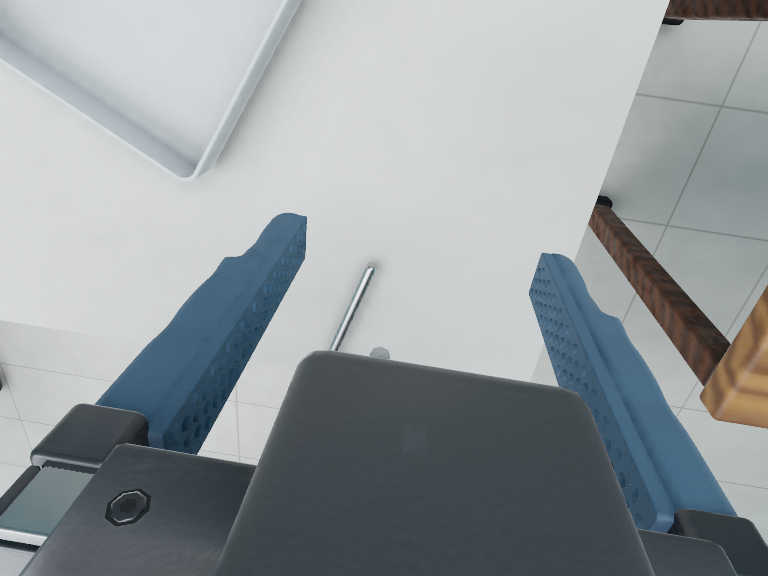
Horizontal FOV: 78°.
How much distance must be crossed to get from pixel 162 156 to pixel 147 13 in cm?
7.8

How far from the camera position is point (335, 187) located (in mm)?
311

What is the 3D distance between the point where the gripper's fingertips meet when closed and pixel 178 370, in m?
0.10

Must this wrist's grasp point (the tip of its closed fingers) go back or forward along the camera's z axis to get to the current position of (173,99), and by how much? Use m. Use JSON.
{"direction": "forward", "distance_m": 0.122}

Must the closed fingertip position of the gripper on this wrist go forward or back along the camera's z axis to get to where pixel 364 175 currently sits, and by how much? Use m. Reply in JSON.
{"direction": "forward", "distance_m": 0.137}

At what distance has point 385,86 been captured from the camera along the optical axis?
277 mm

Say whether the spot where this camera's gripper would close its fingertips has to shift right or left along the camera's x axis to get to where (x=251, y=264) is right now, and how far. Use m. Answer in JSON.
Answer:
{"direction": "left", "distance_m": 0.048}

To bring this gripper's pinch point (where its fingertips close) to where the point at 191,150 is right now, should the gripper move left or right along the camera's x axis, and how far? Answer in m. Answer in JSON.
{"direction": "left", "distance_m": 0.136}

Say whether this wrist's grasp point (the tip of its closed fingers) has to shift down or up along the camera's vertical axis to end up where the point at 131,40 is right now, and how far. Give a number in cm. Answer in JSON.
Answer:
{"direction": "up", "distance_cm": 13.2}

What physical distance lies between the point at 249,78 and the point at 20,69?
0.13 meters

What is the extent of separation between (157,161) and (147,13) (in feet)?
0.27

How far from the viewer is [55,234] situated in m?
0.35

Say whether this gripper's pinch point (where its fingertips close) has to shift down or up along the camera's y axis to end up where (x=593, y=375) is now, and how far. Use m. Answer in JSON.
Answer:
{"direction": "down", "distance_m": 0.031}

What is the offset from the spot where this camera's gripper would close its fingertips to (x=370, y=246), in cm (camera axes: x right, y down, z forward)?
(-2.2, -1.7, 16.2)

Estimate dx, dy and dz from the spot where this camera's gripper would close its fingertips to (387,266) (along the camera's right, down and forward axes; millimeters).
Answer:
(-10, -4, 168)

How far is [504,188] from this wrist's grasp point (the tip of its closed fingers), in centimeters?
15.6

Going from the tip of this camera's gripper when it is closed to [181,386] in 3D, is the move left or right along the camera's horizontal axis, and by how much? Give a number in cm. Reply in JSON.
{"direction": "left", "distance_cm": 5.0}

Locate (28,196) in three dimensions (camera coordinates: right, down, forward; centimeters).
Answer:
(-25.2, -6.5, 33.7)

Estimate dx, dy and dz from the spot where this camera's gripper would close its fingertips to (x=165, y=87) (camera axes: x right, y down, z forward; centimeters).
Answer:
(-14.5, -11.0, 11.9)

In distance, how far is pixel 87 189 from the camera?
0.33m
